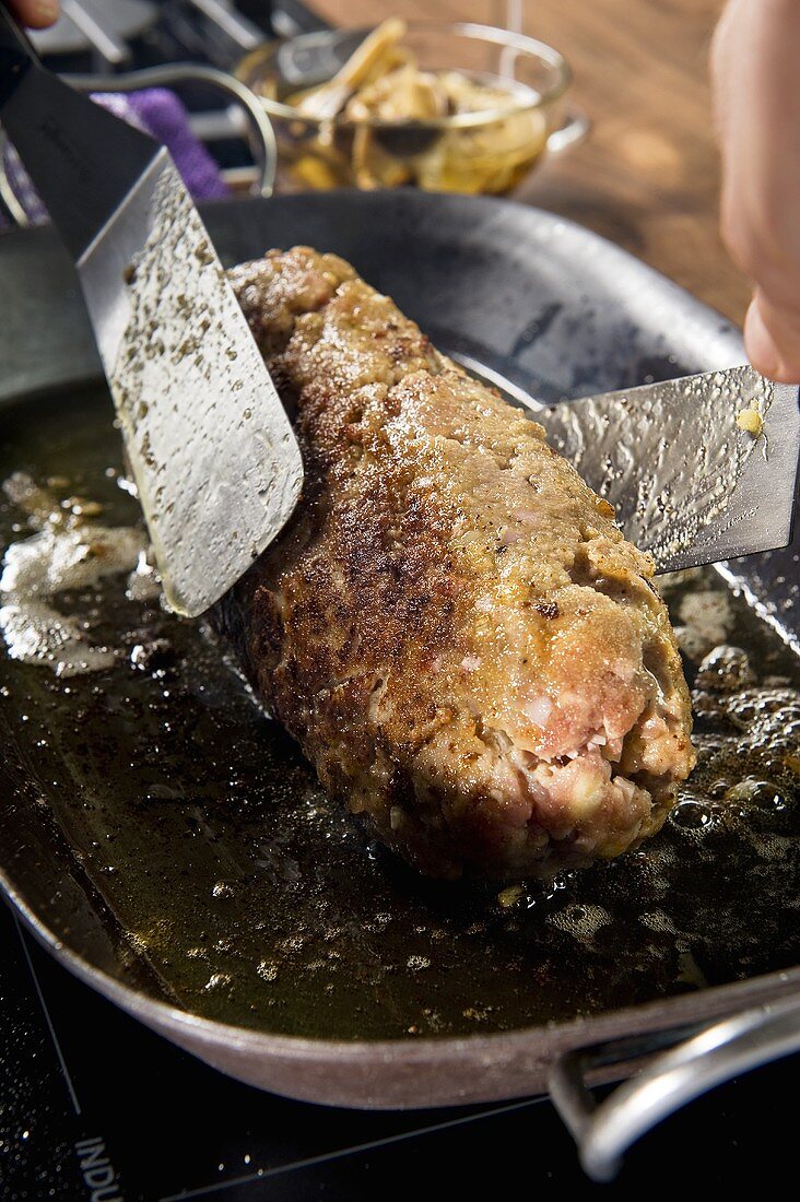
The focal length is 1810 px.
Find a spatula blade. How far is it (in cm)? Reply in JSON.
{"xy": [187, 391], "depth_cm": 49.7}
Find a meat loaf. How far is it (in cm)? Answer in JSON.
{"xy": [451, 603], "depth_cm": 42.8}
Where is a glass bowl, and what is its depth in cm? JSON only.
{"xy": [419, 140], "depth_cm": 66.8}
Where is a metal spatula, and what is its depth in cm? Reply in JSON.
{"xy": [691, 463], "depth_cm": 47.8}
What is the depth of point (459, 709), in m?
0.419
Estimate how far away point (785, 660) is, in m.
0.501
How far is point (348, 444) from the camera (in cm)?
47.1
